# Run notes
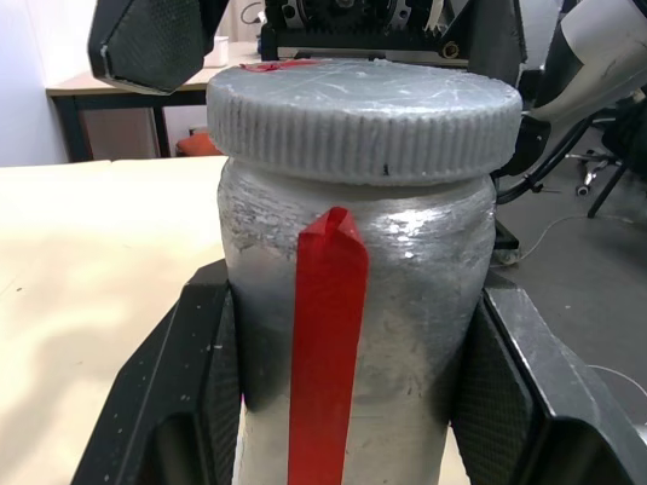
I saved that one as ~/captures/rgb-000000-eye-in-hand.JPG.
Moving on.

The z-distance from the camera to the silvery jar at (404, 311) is 7 cm.
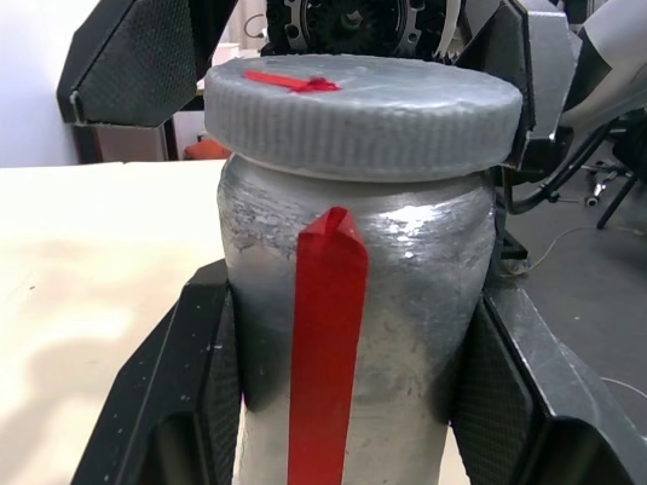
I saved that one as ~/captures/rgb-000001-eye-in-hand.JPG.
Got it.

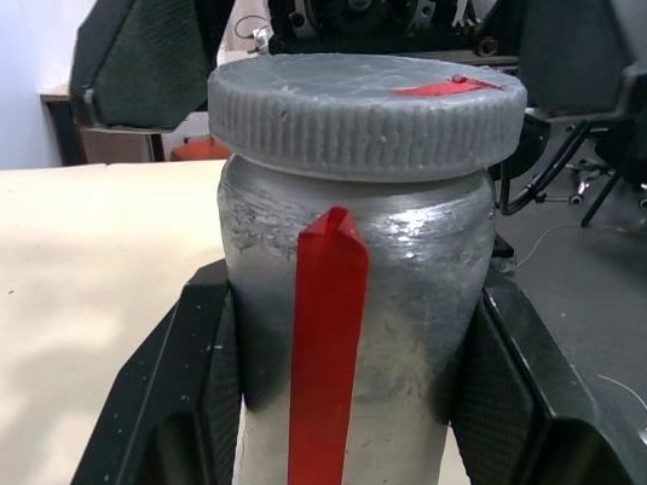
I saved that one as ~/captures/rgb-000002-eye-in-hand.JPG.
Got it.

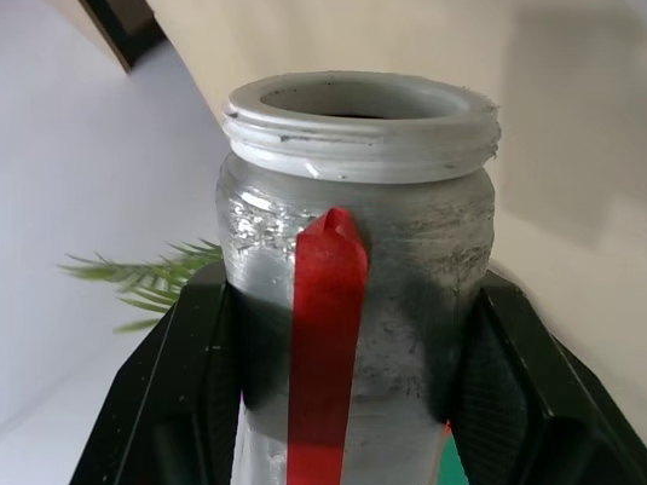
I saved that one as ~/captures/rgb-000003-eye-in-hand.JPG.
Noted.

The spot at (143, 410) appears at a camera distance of 6 cm.
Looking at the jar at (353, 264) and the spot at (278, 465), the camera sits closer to the jar at (353, 264).
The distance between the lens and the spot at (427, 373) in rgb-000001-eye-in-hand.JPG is 7 cm.
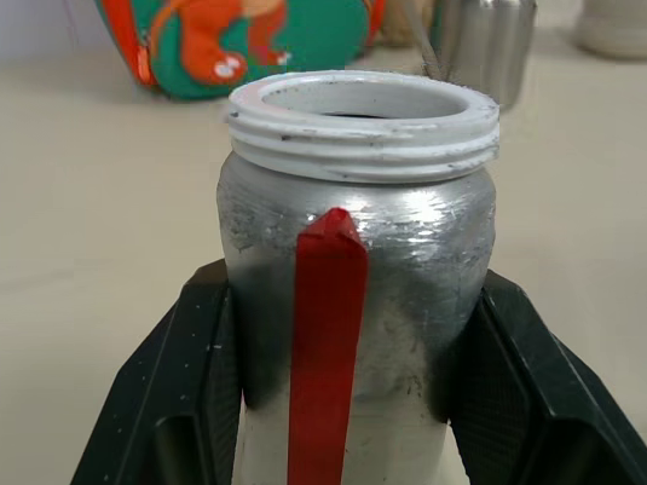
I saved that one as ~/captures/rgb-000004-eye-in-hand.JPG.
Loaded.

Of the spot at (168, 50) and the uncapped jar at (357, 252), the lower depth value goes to the uncapped jar at (357, 252).
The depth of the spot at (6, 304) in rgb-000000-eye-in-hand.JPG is 40 cm.
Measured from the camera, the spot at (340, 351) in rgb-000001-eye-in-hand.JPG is 7 cm away.
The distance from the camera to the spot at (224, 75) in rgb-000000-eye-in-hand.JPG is 7 cm.
